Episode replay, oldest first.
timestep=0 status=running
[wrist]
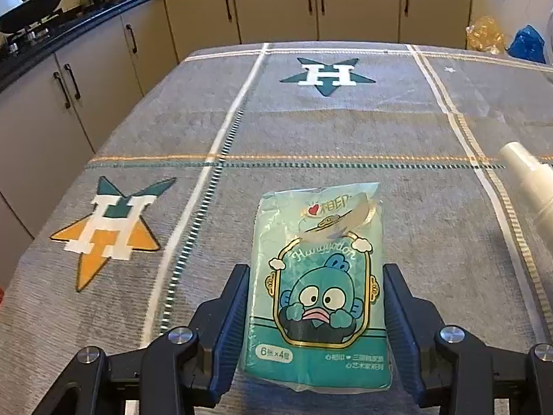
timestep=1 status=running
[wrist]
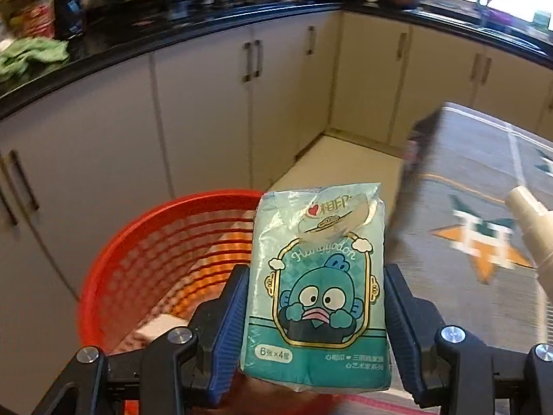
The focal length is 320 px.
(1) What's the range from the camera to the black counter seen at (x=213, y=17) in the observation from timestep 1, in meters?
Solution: 0.745
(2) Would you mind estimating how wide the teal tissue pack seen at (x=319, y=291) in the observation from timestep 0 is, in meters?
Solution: 0.046
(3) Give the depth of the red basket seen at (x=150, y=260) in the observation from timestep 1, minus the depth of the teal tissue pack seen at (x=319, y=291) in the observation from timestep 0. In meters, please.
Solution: 0.145
